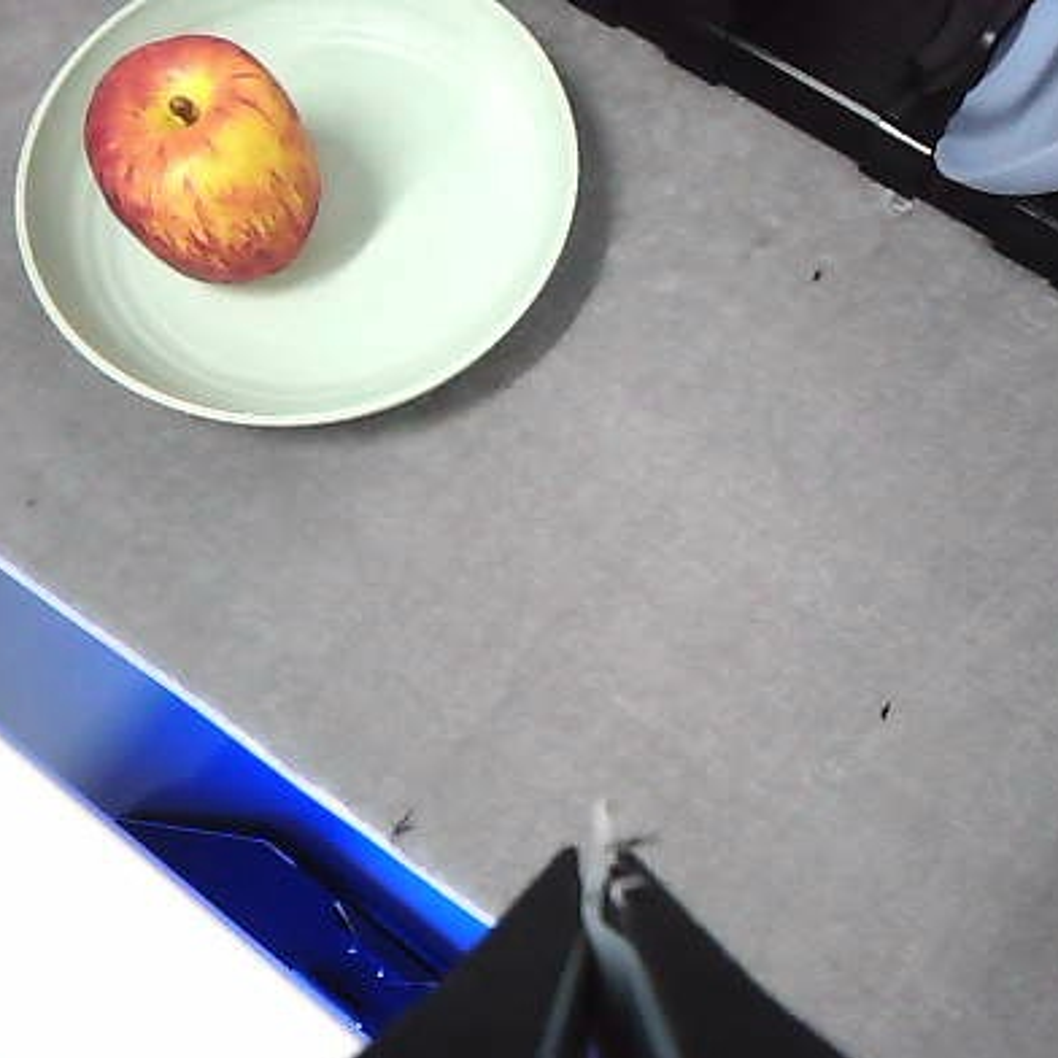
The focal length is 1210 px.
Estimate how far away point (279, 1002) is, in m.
0.37
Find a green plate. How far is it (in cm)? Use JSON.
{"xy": [430, 101], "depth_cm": 46.5}
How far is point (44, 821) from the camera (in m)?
0.39
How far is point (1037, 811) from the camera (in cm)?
39.3
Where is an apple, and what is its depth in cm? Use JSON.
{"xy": [203, 160], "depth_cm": 38.5}
